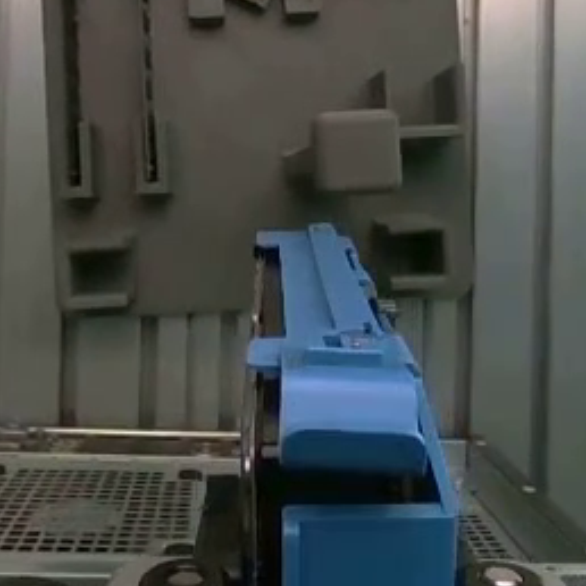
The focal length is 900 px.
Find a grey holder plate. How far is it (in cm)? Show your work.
Pixel: (225, 132)
Edge pixels: (45, 110), (469, 84)
Size in pixels = sqrt((469 - 45)^2 + (110 - 84)^2) = 425 px
Actual size ≈ 20.5 cm
Distance = focal length * actual size / size in pixels = 900 * 20.5 / 425 = 43.4 cm
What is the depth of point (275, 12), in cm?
44.7
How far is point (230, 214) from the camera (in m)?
0.445
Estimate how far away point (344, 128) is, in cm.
31.1
